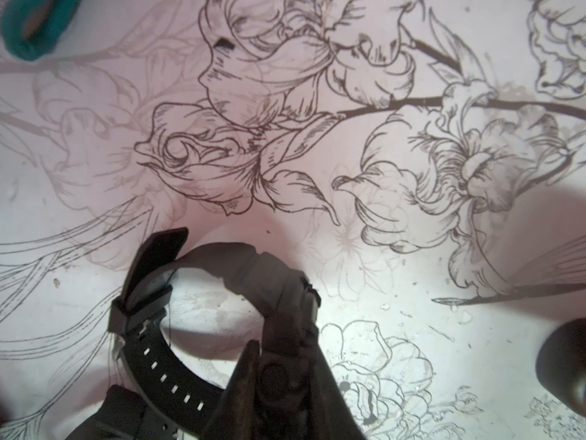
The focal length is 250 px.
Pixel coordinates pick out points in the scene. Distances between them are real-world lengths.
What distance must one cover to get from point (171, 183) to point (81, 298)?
0.066m

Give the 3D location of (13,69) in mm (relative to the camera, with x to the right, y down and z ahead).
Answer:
(-106, -53, 88)

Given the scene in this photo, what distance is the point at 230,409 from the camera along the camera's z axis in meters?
0.063

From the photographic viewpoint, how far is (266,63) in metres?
0.100

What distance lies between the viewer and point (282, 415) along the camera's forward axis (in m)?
0.072

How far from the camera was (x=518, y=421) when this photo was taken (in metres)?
0.164

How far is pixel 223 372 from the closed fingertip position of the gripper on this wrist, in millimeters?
52

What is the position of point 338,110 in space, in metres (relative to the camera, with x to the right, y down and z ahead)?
(0.019, -0.044, 0.108)

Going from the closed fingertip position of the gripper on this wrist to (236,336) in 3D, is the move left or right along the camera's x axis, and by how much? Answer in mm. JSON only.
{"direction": "left", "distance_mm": 25}

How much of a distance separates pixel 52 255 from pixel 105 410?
0.222ft

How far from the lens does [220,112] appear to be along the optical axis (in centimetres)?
10.1

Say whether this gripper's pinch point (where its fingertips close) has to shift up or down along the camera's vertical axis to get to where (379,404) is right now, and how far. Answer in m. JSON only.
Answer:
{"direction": "down", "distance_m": 0.051}

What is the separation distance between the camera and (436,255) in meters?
0.130

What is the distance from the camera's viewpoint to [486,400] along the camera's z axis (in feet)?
0.513

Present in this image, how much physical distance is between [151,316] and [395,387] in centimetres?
13.6

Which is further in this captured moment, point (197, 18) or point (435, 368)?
point (435, 368)

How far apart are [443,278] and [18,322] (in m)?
0.206

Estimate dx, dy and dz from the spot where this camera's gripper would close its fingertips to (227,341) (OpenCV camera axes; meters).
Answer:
(-0.030, 0.009, 0.028)

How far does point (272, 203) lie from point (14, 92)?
0.108 m

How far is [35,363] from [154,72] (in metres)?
0.138

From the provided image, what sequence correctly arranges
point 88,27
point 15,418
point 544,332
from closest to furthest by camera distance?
point 88,27, point 15,418, point 544,332

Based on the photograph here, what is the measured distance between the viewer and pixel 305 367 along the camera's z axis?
77 mm

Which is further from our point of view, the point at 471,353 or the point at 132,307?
the point at 471,353

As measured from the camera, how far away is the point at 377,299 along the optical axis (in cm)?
13.1

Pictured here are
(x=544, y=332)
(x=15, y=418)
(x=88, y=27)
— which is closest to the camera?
(x=88, y=27)

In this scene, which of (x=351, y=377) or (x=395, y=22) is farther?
(x=351, y=377)

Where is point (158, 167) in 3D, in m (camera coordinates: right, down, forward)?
(-0.058, -0.021, 0.102)
